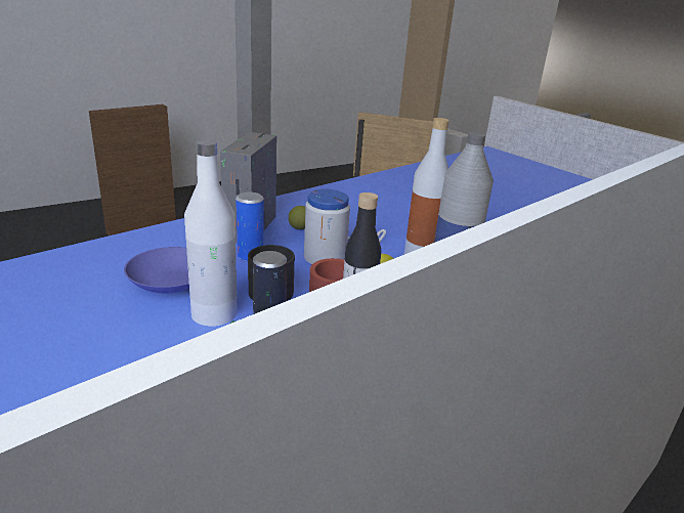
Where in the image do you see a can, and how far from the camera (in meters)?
(249, 222), 1.095 meters

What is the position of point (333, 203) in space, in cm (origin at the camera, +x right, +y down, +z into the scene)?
(-1.7, -10.3, 107.4)

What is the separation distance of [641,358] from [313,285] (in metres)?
0.602

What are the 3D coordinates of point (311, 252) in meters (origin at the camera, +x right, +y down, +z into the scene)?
(-0.061, -0.008, 1.124)

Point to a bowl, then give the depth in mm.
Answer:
[160, 269], 1077 mm

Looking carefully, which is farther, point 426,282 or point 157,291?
point 157,291

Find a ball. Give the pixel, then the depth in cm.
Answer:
[297, 217], 125.5 cm

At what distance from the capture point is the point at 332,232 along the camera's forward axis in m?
1.096

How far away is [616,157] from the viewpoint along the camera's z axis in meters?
1.722

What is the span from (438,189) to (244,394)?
0.887m

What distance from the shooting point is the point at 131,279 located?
1.006 metres

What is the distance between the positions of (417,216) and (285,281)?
14.79 inches

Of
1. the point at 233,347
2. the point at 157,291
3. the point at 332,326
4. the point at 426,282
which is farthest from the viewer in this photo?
the point at 157,291

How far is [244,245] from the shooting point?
3.672ft

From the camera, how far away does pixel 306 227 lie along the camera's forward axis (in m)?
1.117

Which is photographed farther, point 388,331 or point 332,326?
point 388,331

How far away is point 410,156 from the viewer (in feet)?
8.934

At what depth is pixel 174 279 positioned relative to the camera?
1053 mm

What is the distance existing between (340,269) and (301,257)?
129mm

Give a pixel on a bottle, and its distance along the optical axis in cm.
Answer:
[211,244], 86.5 cm

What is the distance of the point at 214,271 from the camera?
0.888 meters
